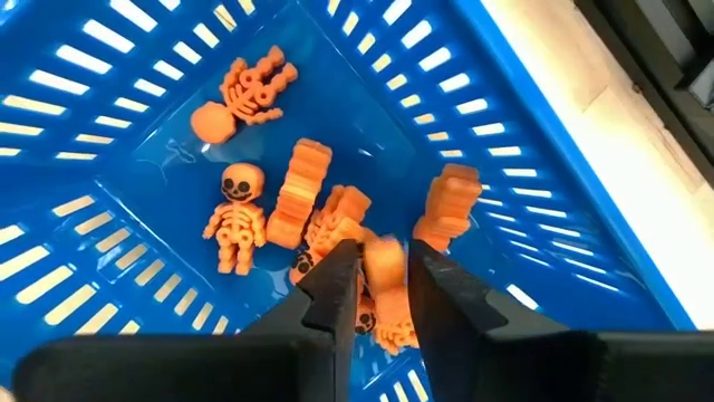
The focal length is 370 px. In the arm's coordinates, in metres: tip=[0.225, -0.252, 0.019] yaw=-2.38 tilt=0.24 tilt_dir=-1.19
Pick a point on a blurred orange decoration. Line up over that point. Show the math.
Blurred orange decoration: at (387, 259)
Going straight down, the gripper lands at: (388, 258)
Gap right in the picture ≈ 0.000 m
Gap up in the picture ≈ 0.000 m
Picture right, in the arm's axes = (cos(yaw), sin(yaw)) = (cos(-2.38), sin(-2.38)) = (-0.724, -0.690)
Picture up, in the arm's axes = (-sin(yaw), cos(yaw)) = (0.690, -0.724)
Move = gap right * picture right + gap up * picture up = 0.000 * (-0.724, -0.690) + 0.000 * (0.690, -0.724) = (0.000, 0.000) m
Goal = tip + move = (0.225, -0.252) + (0.000, 0.000) = (0.225, -0.252) m
Length of the move = sqrt(0.000^2 + 0.000^2) = 0.000 m
Lined up before moving (within 0.02 m)? 0.000 < 0.02, so yes
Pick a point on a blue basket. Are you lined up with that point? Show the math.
Blue basket: at (536, 134)
Going straight down, the gripper lands at: (388, 258)
Gap right in the picture ≈ 0.027 m
Gap up in the picture ≈ 0.037 m
Picture right, in the arm's axes = (cos(yaw), sin(yaw)) = (cos(-2.38), sin(-2.38)) = (-0.724, -0.690)
Picture up, in the arm's axes = (-sin(yaw), cos(yaw)) = (0.690, -0.724)
Move = gap right * picture right + gap up * picture up = 0.027 * (-0.724, -0.690) + 0.037 * (0.690, -0.724) = (0.006, -0.045) m
Goal = tip + move = (0.225, -0.252) + (0.006, -0.045) = (0.231, -0.297) m
Length of the move = sqrt(0.006^2 + (-0.045)^2) = 0.045 m
Lined up (within 0.02 m)? 0.045 >= 0.02, so no
